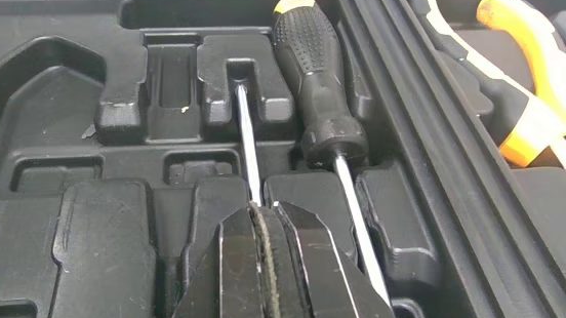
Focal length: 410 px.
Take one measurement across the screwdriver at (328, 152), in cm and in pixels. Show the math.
Physical size ≈ 1.9 cm
Endpoints: (307, 159), (366, 142)
Size in pixels = √((366 - 307)² + (159 - 142)²) = 61 px
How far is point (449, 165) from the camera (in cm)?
11.4
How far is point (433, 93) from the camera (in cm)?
12.9
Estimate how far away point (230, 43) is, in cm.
15.6
